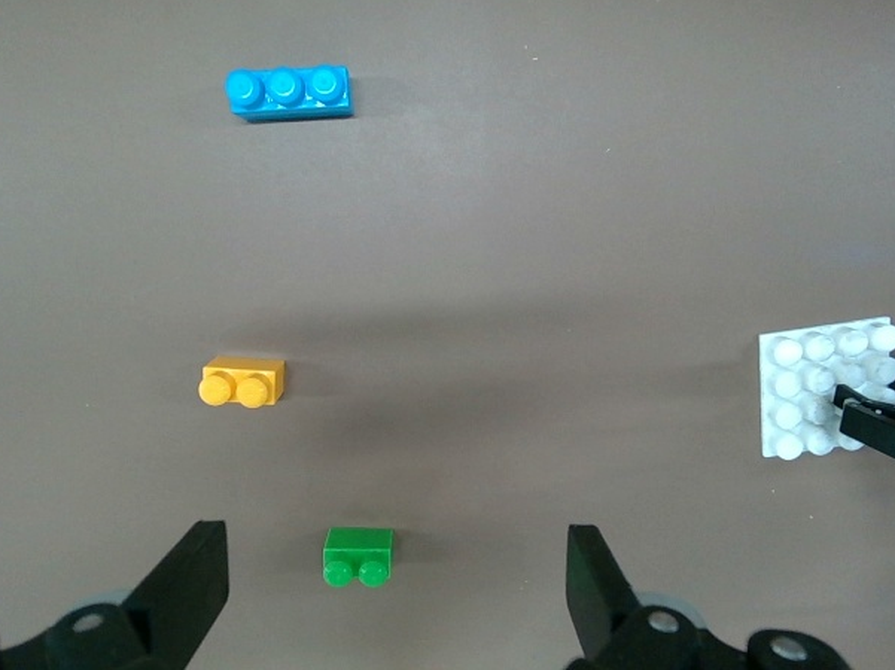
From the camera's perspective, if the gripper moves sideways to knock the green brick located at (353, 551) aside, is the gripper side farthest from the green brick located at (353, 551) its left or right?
Right.
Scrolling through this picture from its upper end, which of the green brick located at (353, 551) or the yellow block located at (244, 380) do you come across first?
The yellow block.
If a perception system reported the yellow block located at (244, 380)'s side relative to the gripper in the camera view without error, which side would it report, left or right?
Left.
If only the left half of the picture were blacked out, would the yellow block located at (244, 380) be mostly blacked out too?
Yes.
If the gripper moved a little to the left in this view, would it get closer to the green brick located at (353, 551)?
Yes.
